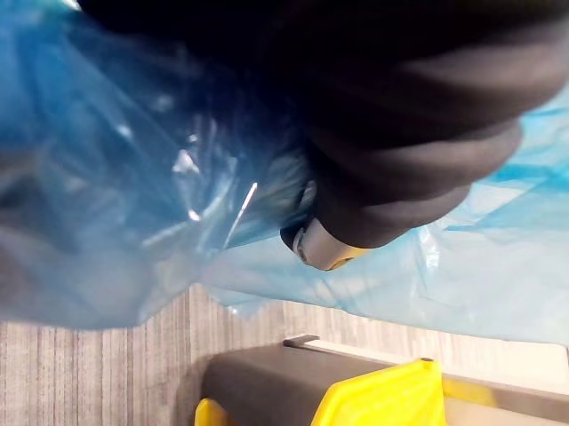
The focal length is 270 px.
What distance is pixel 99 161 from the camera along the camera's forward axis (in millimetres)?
65

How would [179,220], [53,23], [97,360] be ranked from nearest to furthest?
1. [53,23]
2. [179,220]
3. [97,360]

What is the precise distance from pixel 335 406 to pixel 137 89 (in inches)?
13.53

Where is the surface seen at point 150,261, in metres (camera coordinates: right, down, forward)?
(-0.045, 0.013, 0.086)

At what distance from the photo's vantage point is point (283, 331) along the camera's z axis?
29.05 inches

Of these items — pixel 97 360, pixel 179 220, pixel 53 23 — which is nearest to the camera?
pixel 53 23

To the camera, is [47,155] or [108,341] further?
[108,341]

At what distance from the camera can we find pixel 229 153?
70mm

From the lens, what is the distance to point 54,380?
431mm

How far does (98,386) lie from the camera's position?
463mm

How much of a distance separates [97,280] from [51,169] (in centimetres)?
3.7

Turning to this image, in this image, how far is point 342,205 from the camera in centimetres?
7.8

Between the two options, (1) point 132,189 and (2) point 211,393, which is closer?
(1) point 132,189

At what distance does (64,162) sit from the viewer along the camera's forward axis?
65 millimetres

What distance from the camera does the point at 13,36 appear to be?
0.053m

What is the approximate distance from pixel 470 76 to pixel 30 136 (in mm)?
98

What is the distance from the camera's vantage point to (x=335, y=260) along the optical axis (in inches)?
4.05

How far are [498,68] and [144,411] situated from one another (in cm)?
66.2

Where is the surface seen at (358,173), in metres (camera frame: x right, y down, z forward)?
(0.017, -0.012, 0.067)

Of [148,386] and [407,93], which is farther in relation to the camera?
[148,386]

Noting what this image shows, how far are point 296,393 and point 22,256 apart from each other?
1.307 feet

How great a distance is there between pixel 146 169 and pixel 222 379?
1.889ft

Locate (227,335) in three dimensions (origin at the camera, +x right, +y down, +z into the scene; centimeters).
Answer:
(-14.8, 26.3, 61.7)
